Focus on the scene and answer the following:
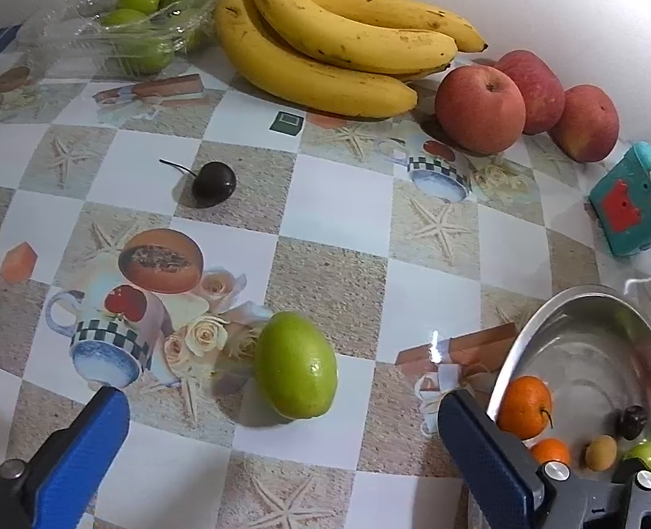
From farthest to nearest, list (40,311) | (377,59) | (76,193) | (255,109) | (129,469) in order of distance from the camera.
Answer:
(255,109) → (377,59) → (76,193) → (40,311) → (129,469)

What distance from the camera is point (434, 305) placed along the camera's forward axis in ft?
0.702

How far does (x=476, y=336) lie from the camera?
0.212m

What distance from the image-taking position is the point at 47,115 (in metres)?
0.223

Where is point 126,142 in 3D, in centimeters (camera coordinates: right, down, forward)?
(-13.6, -8.7, 22.4)

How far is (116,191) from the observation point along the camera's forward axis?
8.24 inches

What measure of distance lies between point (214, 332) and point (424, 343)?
0.381 ft

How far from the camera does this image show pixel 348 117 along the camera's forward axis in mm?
266

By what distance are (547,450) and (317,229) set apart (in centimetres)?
18.8

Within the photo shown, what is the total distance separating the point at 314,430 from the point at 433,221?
0.484 ft

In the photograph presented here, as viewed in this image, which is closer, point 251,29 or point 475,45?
point 251,29

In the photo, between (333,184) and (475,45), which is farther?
(475,45)

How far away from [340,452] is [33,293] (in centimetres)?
20.2

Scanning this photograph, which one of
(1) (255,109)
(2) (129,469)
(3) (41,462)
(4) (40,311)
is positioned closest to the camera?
(3) (41,462)

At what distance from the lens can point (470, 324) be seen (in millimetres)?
214

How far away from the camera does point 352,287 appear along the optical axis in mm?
209

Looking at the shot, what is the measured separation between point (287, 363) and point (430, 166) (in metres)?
0.177

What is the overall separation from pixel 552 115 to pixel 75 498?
38.7 centimetres

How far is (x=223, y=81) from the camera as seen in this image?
26.5 cm

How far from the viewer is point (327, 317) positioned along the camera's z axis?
20.2 cm

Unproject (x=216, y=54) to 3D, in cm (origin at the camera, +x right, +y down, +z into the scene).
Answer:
(-9.0, -18.6, 28.0)

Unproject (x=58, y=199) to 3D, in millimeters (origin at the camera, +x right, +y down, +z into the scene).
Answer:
(-177, -46, 200)

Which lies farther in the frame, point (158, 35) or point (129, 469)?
point (158, 35)
